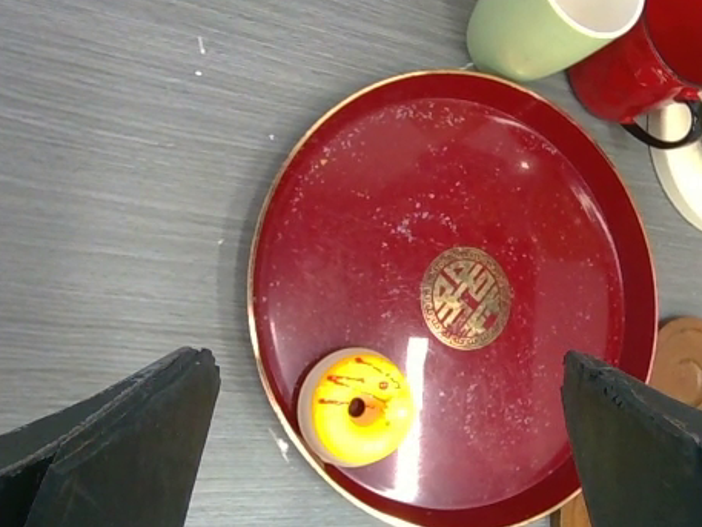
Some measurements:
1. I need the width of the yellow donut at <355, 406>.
About 2.6 inches.
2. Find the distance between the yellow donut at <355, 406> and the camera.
About 14.4 inches.
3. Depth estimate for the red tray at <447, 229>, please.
About 16.1 inches.
